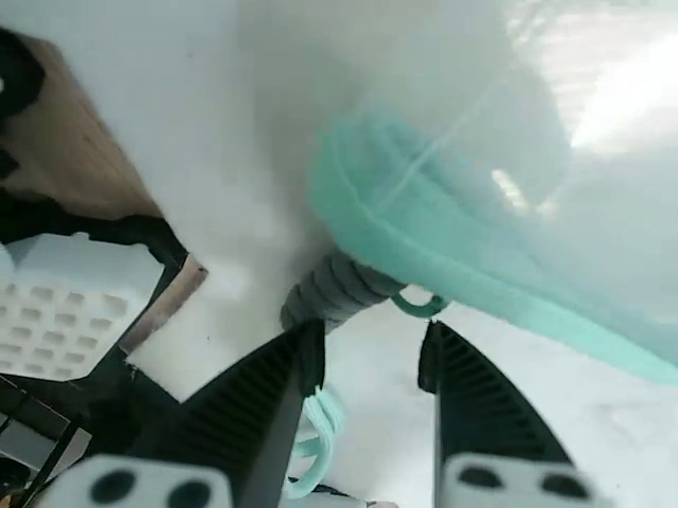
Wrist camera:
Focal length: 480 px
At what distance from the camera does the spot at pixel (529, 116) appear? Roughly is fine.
approximately 10 centimeters
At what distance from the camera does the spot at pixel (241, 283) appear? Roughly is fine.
approximately 14 centimeters
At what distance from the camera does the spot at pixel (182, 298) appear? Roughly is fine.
approximately 14 centimeters
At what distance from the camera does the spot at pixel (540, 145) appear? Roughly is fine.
approximately 10 centimeters
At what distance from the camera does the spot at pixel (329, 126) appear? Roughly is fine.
approximately 10 centimeters
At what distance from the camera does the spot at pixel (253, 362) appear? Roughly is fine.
approximately 11 centimeters
